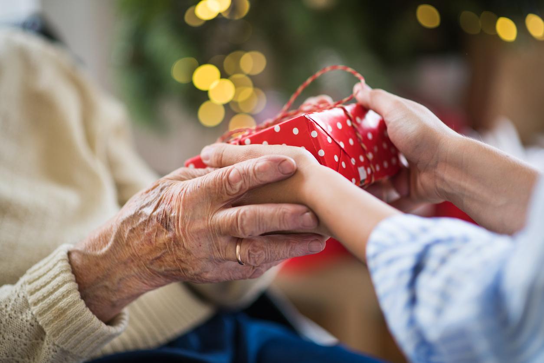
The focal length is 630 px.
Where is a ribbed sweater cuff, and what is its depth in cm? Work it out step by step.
Location: (67, 307)
Edges: (35, 265), (97, 348)
Size in pixels = √((97 − 35)² + (348 − 265)²) = 104 px
Actual size ≈ 7.5 cm
Distance = focal length × actual size ÷ size in pixels = 630 × 7.5 ÷ 104 = 45.4 cm
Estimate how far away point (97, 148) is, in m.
0.656
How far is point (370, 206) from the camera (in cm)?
38.9
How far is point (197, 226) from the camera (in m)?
0.442
